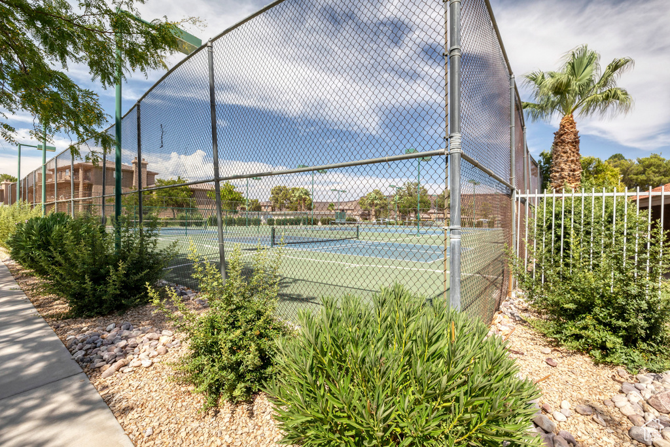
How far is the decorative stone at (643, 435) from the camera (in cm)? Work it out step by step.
Edge pixels: (629, 430), (661, 438)
Physical span ≈ 23.3 cm
Span in pixels = √((661 - 629)² + (438 - 430)²) = 33 px
Focal length ≈ 300 px
Depth = focal length × physical span / span in pixels = 300 × 23.3 / 33 = 211.8 cm
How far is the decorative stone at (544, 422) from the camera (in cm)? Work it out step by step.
Edge pixels: (534, 414), (555, 429)
Physical span ≈ 19.0 cm
Span in pixels = √((555 - 534)² + (429 - 414)²) = 26 px
Depth = focal length × physical span / span in pixels = 300 × 19.0 / 26 = 219.2 cm
